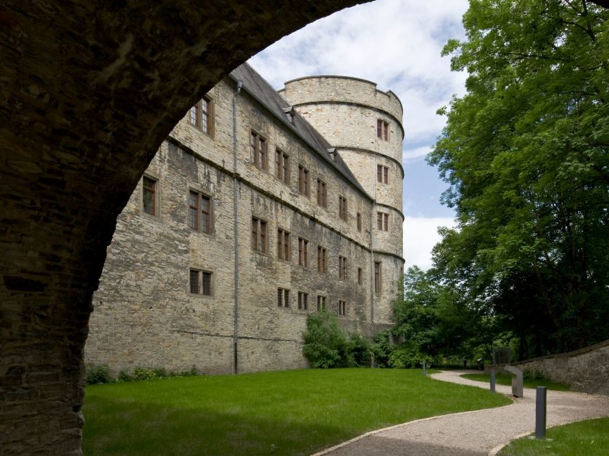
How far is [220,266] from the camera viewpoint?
63.2 ft

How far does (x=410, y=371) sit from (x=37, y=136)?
22340mm

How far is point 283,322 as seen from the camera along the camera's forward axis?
2394 cm

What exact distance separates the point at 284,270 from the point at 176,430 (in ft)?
54.5

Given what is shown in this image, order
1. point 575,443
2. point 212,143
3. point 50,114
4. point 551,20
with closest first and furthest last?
point 50,114 < point 575,443 < point 551,20 < point 212,143

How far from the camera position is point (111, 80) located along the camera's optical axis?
4946 mm

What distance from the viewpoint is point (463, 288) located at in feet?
83.3

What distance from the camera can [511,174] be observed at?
58.3ft

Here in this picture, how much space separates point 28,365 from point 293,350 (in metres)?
19.6

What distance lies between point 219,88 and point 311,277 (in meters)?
11.5

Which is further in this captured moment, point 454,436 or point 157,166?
point 157,166

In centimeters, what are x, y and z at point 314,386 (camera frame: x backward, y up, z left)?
(-1457, -416, -23)

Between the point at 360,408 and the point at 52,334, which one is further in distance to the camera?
the point at 360,408

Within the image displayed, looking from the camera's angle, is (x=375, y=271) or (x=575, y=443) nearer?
(x=575, y=443)

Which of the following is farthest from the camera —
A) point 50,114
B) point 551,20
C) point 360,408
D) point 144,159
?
point 551,20

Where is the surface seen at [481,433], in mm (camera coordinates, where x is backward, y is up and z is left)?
(-8587, -3120, -2659)

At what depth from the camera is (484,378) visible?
2147 cm

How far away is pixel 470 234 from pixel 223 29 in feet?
61.5

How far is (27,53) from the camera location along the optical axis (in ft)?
14.6

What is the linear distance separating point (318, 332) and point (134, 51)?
75.0 ft

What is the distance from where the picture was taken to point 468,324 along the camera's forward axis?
92.5ft

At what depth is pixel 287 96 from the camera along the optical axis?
3545cm

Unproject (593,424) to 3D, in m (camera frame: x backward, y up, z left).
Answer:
(-9.49, -3.25, -4.75)
